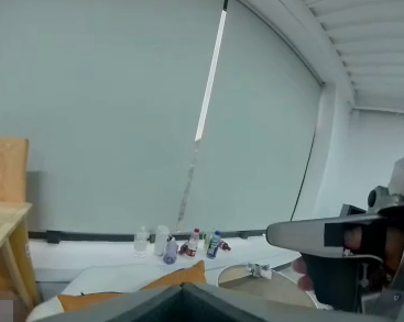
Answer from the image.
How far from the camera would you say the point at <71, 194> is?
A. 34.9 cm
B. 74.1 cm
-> B
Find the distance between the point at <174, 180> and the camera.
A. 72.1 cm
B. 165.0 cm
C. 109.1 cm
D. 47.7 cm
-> C
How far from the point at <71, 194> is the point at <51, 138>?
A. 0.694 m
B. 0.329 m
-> B
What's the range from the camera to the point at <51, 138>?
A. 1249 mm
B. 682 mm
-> B
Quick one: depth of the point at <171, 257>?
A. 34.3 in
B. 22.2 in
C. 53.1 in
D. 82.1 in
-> A
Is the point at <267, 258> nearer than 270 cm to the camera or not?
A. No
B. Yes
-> B
